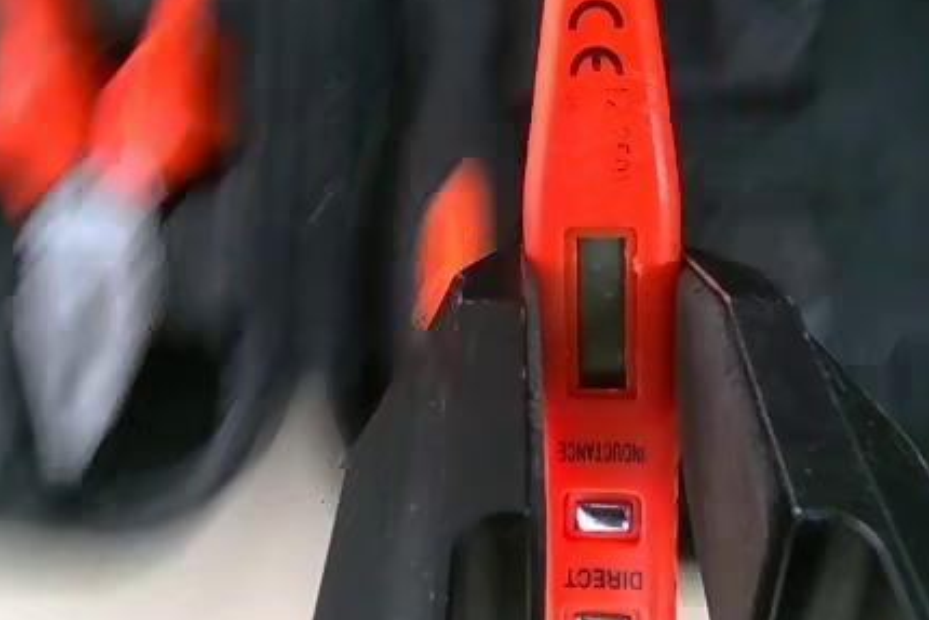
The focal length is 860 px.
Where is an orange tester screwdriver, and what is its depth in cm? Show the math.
Pixel: (601, 225)
Endpoints: (526, 195), (677, 195)
Span in the image = 677 - 526 = 151 px
Physical span: about 1.6 cm
Distance from the camera = focal length * physical span / span in the image = 860 * 1.6 / 151 = 9.1 cm
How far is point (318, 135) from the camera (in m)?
0.152
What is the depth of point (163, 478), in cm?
14.7
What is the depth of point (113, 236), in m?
0.151
